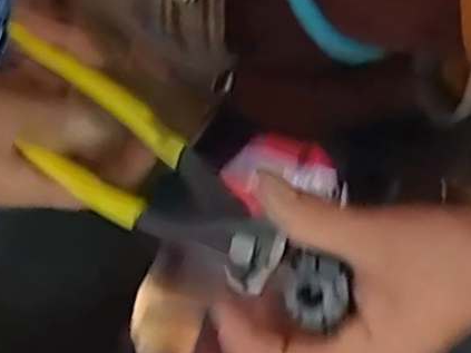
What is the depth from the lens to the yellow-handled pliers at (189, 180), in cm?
28.1
